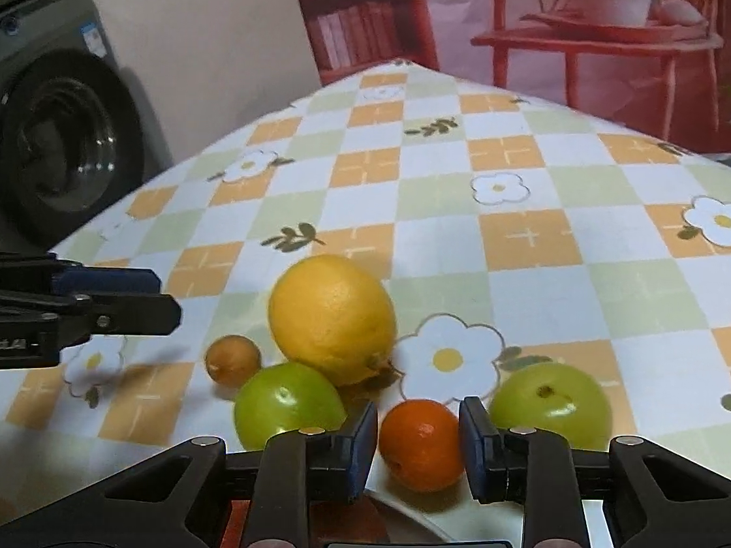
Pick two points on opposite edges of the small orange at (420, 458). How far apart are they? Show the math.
Real span ≈ 3.6 cm
Edge pixels: (414, 399), (425, 494)
Span in the image = √((425 − 414)² + (494 − 399)²) = 96 px
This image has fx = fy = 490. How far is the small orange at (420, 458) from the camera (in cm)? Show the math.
Depth = focal length × real span ÷ span in the image = 490 × 3.6 ÷ 96 = 18.4 cm
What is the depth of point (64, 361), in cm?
28.1
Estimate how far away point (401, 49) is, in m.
0.76
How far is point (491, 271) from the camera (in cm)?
27.4
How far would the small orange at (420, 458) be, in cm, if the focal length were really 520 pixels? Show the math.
Depth = focal length × real span ÷ span in the image = 520 × 3.6 ÷ 96 = 19.5 cm
